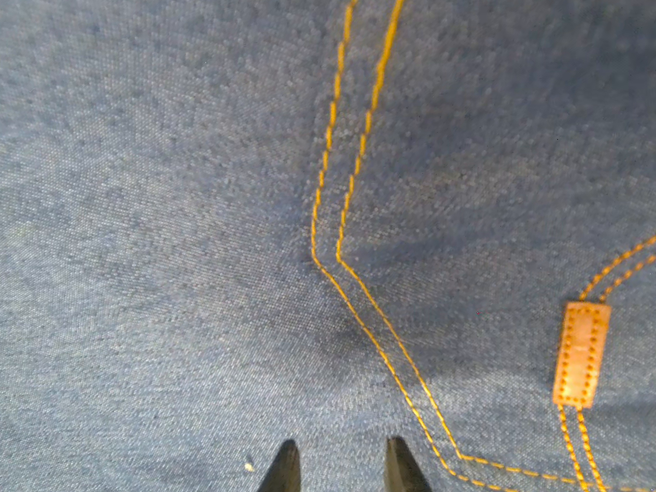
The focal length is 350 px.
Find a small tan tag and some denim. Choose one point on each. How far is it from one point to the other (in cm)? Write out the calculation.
Small tan tag: at (586, 318), depth ≈ 9.7 cm
Denim: at (112, 331), depth ≈ 11.6 cm
Offset across the image ≈ 14.5 cm
Depth offset = 11.6 - 9.7 = 1.9 cm
Straight-line distance = √(offset across the image² + depth offset²) = √(14.5² + 1.9²) = 14.6 cm
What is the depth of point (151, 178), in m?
0.096
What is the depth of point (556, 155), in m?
0.083
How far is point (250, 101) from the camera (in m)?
0.087
